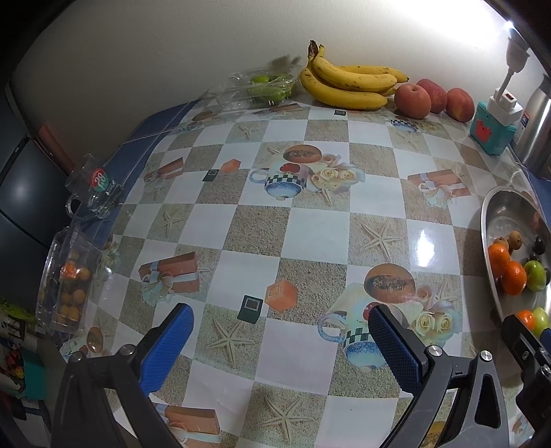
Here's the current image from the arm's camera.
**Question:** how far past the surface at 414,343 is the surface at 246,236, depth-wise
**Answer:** around 16.3 centimeters

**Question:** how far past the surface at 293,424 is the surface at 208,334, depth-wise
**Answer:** around 5.2 centimeters

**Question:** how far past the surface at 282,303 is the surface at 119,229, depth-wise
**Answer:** around 9.6 centimeters

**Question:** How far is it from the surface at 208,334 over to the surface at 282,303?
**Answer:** around 8.0 centimeters

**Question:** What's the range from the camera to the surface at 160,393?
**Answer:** around 16.0 centimeters

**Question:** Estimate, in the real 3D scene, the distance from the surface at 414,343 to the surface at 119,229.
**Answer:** around 39.8 centimeters

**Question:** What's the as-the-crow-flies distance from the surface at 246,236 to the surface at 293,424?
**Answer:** around 19.7 centimeters

